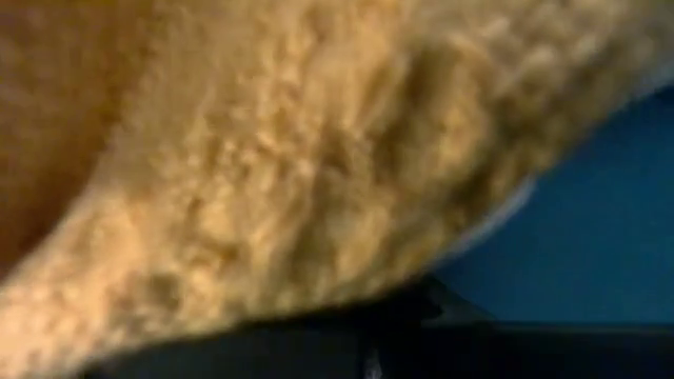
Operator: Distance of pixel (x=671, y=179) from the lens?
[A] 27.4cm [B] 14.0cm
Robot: B
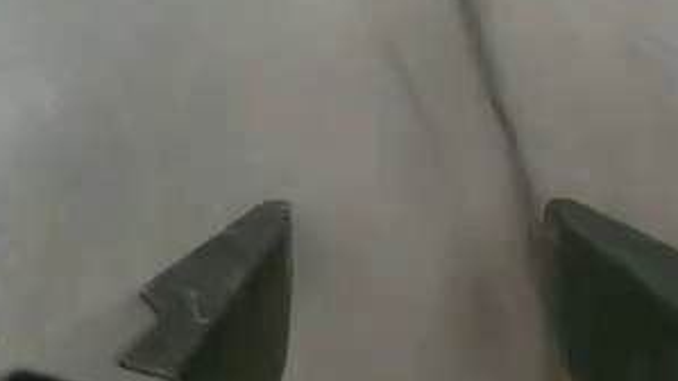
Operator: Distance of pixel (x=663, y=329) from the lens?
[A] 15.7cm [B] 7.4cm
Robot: B
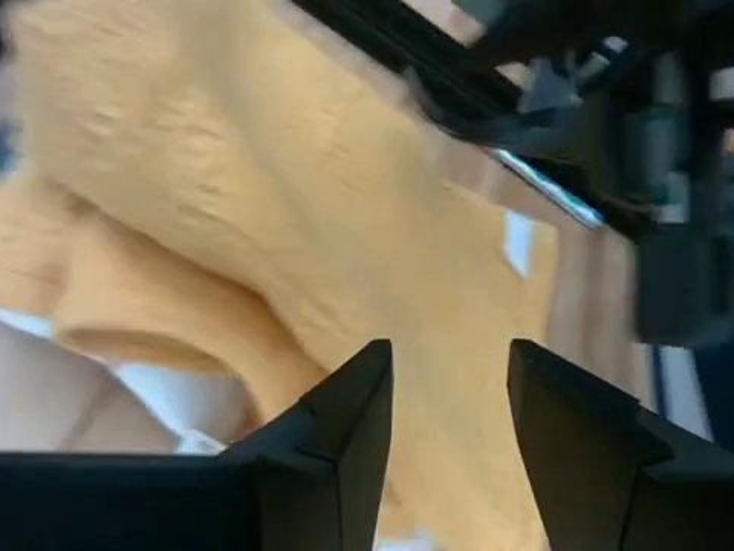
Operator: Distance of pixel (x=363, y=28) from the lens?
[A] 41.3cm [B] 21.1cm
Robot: A
